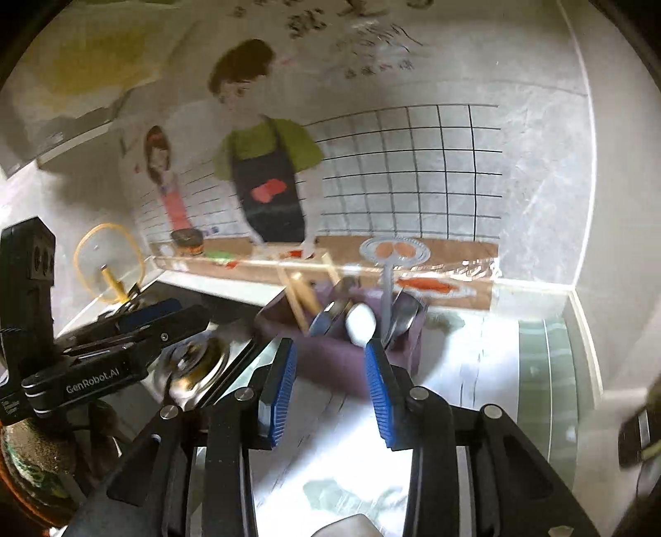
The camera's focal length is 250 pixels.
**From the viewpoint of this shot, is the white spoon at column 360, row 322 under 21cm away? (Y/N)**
N

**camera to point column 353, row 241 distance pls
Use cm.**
42.2

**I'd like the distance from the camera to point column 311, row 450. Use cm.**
24.4

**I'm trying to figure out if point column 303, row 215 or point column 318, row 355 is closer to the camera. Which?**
point column 318, row 355

